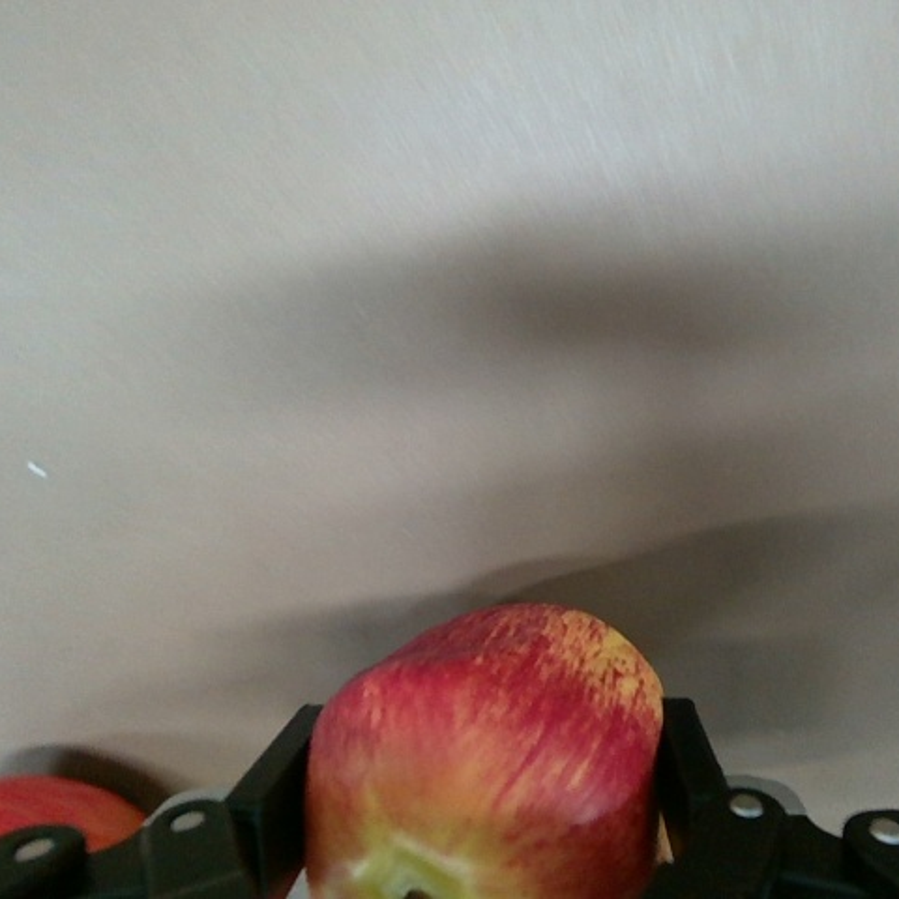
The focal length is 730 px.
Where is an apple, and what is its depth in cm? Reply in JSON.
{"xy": [482, 766], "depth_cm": 11.3}
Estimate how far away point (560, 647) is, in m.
0.14
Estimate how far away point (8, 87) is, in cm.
13.8
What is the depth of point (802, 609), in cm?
16.7
